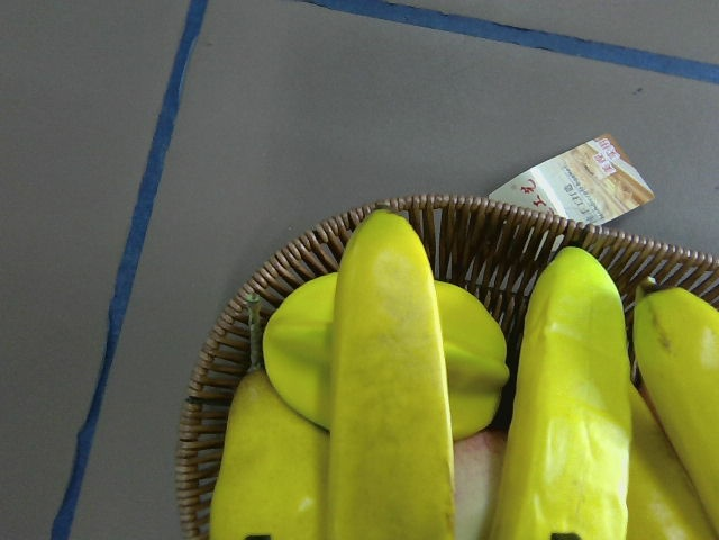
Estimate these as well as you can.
How far does the spot at (x=683, y=32) sit from the spot at (x=579, y=338)?
A) 10.3 centimeters B) 20.0 centimeters
B
How far does the spot at (x=426, y=107) sit from the spot at (x=264, y=421)?
A) 17.9 centimeters B) 27.4 centimeters
A
How far does the spot at (x=285, y=152) sit from the spot at (x=291, y=429)?
A) 14.8 centimeters B) 24.5 centimeters
A
What is the depth value of the spot at (x=683, y=32)?
A) 16.2 centimeters B) 27.6 centimeters
B
Estimate depth: the spot at (x=285, y=152).
A) 28.1 centimeters B) 53.8 centimeters C) 103.2 centimeters
A
